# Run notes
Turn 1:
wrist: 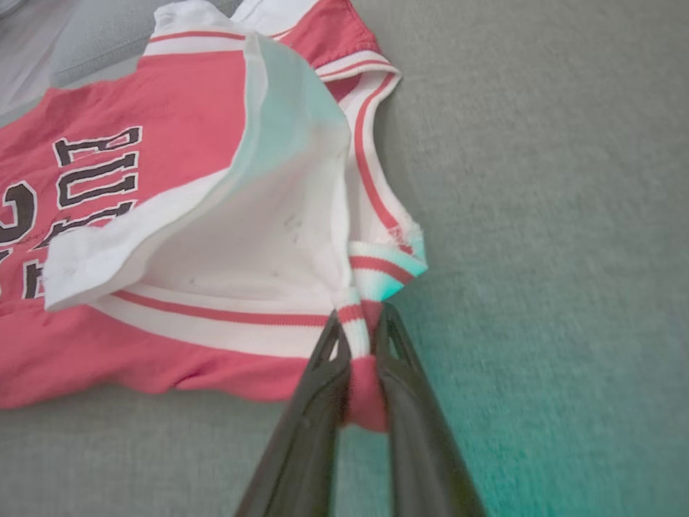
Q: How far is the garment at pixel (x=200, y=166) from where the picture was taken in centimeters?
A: Roughly 18.6 centimetres.
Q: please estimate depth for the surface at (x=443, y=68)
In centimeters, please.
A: Roughly 19.1 centimetres.
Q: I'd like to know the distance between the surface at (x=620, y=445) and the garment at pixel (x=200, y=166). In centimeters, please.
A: Roughly 20.7 centimetres.
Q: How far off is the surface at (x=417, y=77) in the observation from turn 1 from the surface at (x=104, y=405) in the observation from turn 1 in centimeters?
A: Roughly 21.5 centimetres.
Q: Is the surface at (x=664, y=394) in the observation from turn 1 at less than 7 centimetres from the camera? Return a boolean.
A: False
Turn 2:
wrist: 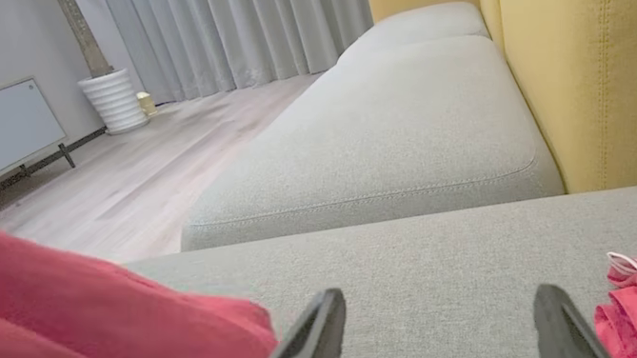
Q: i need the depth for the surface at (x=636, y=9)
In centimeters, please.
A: Roughly 42.8 centimetres.
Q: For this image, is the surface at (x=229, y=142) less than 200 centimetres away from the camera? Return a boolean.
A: False
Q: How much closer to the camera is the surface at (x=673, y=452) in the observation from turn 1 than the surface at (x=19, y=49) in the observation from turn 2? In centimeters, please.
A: 328.0 centimetres.
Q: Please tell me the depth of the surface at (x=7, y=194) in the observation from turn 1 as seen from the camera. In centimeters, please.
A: Roughly 22.2 centimetres.
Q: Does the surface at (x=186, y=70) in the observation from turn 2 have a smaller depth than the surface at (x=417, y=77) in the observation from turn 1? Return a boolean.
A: False
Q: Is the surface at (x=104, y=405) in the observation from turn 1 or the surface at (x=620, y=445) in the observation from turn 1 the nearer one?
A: The surface at (x=620, y=445) in the observation from turn 1.
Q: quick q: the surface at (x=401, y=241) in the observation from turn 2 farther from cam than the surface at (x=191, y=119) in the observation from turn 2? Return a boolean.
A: False
